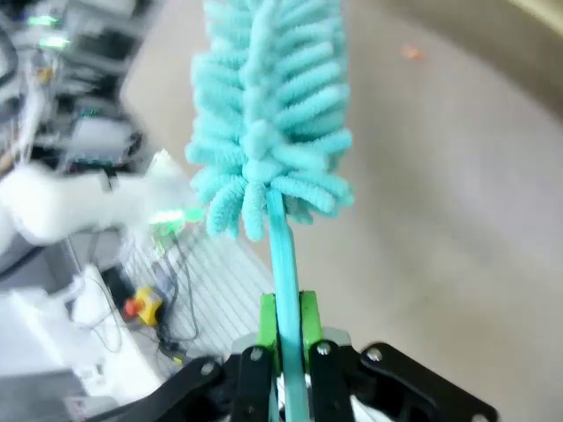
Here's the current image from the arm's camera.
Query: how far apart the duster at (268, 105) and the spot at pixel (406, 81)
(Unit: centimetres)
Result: 25.5 cm.
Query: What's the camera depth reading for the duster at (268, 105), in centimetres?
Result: 14.5 cm.
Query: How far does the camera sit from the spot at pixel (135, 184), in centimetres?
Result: 64.1 cm.
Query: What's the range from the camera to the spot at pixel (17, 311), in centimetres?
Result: 68.9 cm.
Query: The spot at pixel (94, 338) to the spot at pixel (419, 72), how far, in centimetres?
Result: 86.5 cm.
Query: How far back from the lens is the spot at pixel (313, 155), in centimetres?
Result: 14.1 cm.
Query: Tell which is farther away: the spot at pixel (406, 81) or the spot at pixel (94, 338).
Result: The spot at pixel (94, 338).
